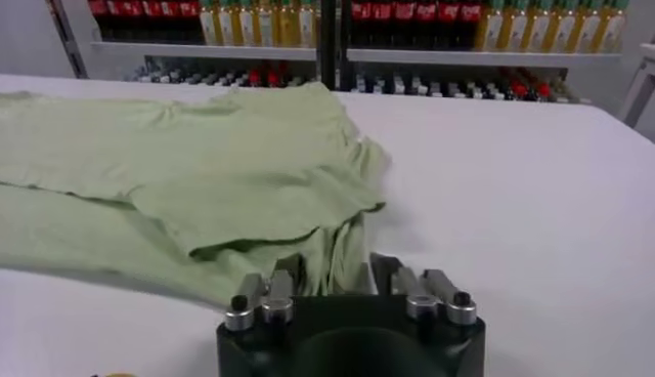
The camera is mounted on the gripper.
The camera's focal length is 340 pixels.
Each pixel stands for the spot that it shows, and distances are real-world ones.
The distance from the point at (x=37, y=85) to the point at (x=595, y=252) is 804 mm.
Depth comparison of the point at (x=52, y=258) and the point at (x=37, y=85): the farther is the point at (x=37, y=85).
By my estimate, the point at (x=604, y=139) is 415 mm from the camera.
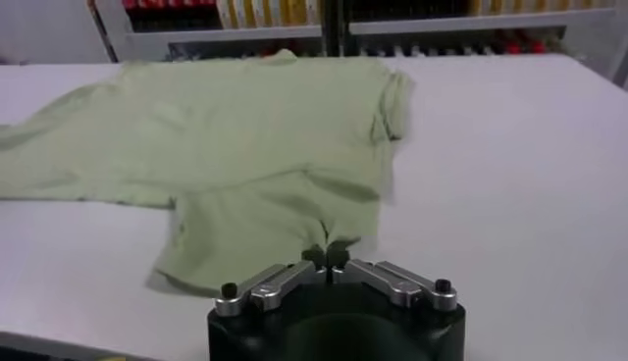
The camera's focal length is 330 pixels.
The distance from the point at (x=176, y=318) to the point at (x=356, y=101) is 360 mm.
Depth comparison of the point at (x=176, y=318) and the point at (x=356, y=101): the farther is the point at (x=356, y=101).
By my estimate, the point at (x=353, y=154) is 357 mm from the camera.
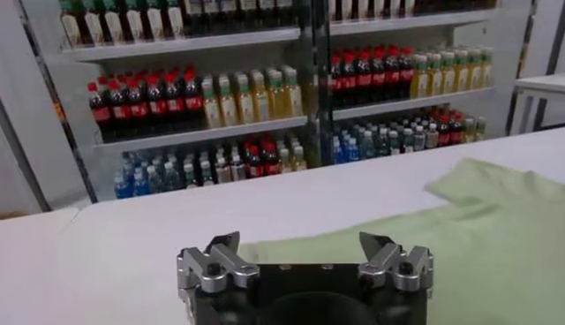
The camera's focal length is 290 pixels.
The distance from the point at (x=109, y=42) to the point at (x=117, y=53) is 54 mm.
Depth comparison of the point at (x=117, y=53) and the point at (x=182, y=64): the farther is the point at (x=182, y=64).
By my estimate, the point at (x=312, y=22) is 1077 mm from the camera.
